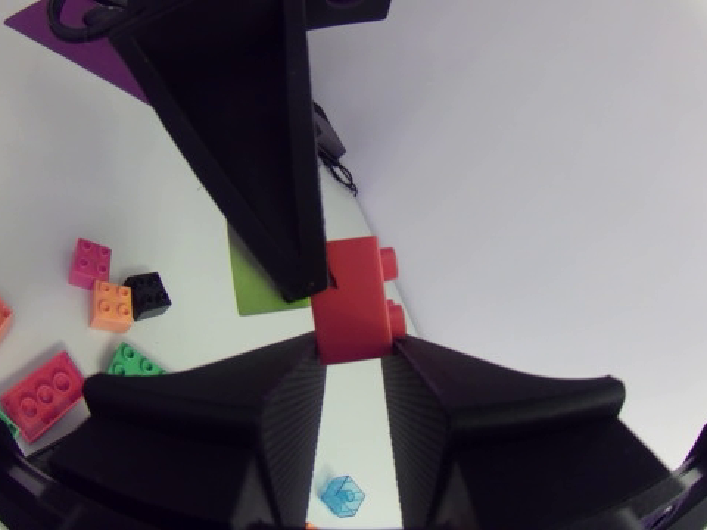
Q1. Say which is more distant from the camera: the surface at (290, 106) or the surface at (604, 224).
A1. The surface at (604, 224) is further away.

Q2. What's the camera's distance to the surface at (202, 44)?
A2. The camera is 6.2 cm from the surface at (202, 44).

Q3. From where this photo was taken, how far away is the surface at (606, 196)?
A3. The depth is 52.1 cm.

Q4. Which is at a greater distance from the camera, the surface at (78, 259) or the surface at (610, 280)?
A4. The surface at (610, 280), by depth.

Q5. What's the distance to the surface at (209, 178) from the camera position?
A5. Depth: 6.7 cm.

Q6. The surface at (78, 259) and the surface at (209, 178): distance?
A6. I get 20.7 cm.

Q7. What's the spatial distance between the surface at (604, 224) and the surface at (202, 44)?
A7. Estimated: 69.4 cm.

